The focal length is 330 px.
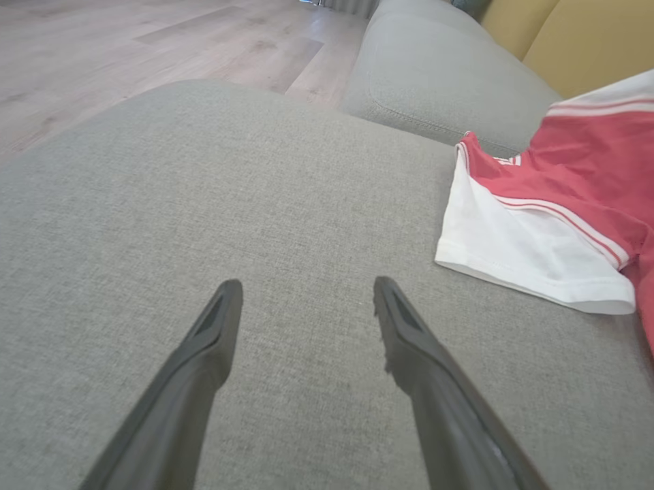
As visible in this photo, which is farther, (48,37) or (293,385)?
(48,37)

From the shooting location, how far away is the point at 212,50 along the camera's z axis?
1.544m

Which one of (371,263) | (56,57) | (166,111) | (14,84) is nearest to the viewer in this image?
(371,263)

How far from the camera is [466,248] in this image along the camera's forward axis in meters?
0.225

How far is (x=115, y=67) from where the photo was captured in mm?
1167

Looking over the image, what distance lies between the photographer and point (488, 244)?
0.235 metres

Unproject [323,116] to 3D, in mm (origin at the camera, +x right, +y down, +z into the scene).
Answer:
(-4, -141, 371)

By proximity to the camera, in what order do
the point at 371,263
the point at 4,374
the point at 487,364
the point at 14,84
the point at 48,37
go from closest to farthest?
the point at 4,374
the point at 487,364
the point at 371,263
the point at 14,84
the point at 48,37

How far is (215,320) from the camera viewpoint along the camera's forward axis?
8.4 centimetres

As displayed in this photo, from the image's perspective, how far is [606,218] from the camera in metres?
0.256

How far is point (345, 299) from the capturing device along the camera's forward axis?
0.598 ft

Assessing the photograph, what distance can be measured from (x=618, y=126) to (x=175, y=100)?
0.383 m

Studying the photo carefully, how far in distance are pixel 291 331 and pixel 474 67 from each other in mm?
831

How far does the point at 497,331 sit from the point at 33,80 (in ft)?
4.616

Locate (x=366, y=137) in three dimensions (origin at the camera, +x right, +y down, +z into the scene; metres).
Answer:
(0.040, -0.109, 0.348)

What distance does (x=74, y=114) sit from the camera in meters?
0.891

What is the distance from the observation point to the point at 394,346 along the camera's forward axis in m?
0.082

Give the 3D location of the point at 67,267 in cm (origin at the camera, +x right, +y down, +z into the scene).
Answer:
(-13.3, 1.1, 16.0)

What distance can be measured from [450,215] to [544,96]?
761mm

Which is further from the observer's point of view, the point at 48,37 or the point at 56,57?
the point at 48,37

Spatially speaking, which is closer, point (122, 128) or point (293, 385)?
point (293, 385)

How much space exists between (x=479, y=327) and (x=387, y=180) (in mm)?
140

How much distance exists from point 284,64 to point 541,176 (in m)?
1.608
